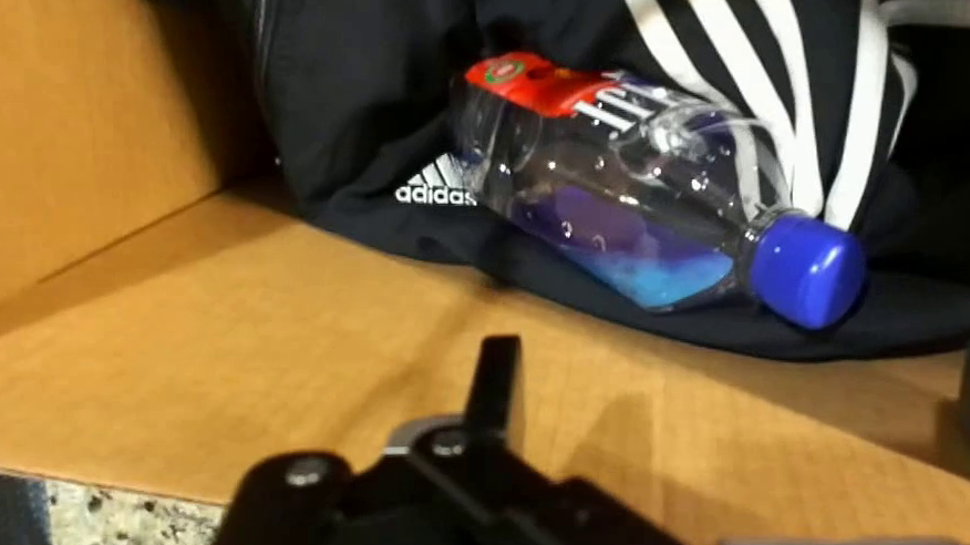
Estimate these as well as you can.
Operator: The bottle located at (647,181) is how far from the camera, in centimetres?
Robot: around 25.1 cm
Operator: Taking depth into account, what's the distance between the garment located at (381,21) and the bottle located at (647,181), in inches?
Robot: around 4.4 in
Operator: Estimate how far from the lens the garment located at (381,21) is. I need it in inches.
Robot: around 11.1 in
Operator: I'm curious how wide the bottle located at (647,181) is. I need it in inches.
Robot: around 2.8 in
